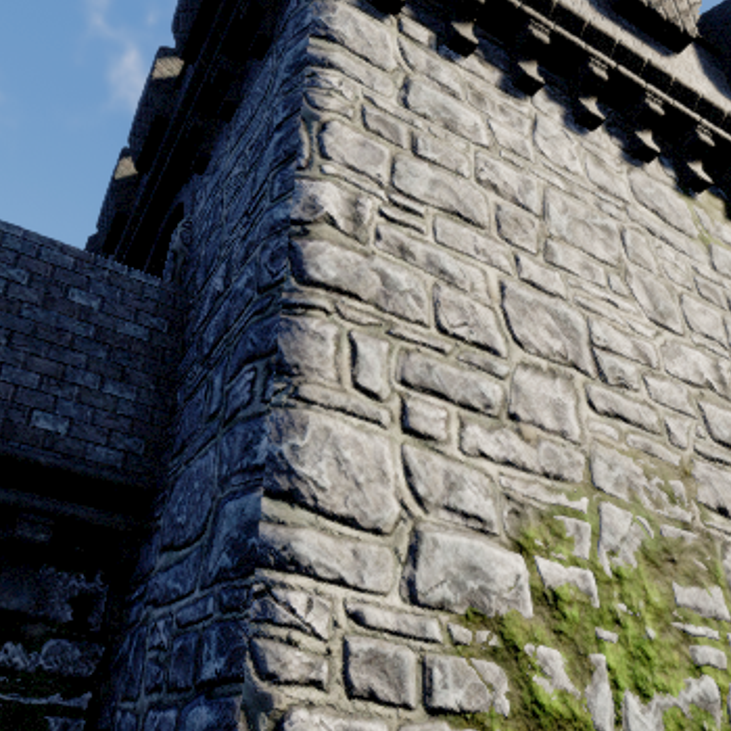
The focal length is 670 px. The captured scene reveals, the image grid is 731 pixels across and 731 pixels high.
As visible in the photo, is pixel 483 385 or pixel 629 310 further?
pixel 629 310

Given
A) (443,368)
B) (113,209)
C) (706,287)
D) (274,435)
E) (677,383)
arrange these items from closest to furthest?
(274,435) < (443,368) < (677,383) < (706,287) < (113,209)

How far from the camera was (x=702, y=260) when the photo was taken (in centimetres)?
914

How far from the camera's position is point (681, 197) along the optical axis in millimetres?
9712

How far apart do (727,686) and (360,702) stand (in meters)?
3.47

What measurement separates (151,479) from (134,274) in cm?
241

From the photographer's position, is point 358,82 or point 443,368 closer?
point 443,368

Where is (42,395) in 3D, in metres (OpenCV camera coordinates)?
(-3.12, 0.29, 6.05)

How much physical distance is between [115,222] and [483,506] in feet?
35.6

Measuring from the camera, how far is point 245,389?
15.8 feet

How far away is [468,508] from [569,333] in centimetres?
251

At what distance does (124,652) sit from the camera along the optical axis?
544cm

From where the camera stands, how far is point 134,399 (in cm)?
658

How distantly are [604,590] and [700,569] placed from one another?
1.30 m

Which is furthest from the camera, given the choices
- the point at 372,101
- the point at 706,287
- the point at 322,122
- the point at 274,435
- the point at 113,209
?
the point at 113,209

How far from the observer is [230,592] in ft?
13.0

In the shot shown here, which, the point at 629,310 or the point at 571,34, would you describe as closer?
the point at 629,310

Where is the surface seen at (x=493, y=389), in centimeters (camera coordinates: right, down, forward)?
(102, 21, 578)

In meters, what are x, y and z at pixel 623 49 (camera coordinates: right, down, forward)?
(3.27, -4.10, 9.61)

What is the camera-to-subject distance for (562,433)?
19.7 feet

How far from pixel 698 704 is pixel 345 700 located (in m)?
3.14

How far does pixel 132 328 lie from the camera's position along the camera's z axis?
6946 millimetres

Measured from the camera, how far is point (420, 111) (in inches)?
283
